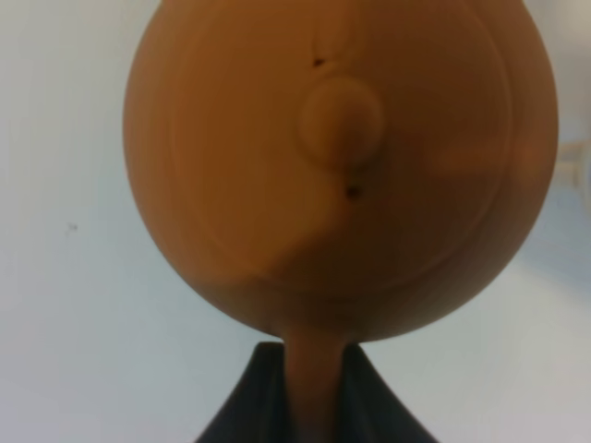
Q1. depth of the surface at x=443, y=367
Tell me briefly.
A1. Around 0.292 metres.

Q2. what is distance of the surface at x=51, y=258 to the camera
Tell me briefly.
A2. 0.282 metres or so.

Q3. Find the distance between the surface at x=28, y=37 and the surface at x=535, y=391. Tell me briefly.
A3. Roughly 0.276 metres.

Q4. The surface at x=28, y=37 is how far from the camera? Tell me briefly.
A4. Estimated at 0.246 metres.

